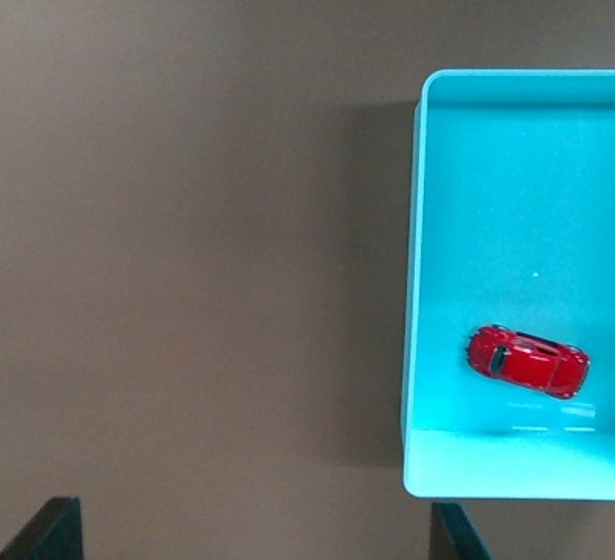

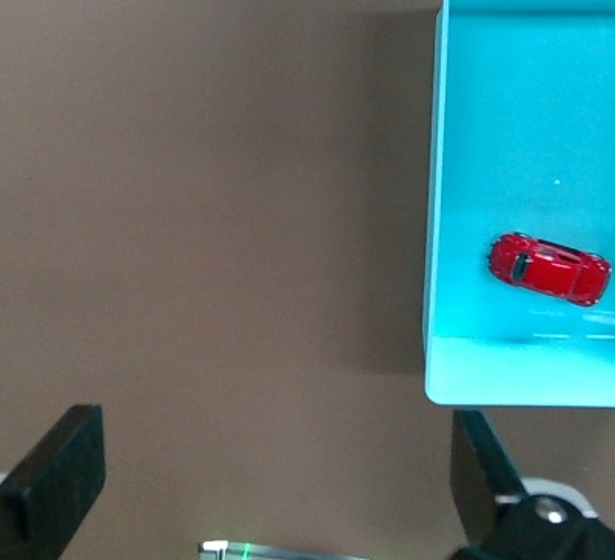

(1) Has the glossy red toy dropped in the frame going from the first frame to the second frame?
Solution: no
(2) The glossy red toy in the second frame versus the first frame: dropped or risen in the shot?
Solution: risen
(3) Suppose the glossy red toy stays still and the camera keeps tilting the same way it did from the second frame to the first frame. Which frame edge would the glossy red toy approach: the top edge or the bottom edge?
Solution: the bottom edge
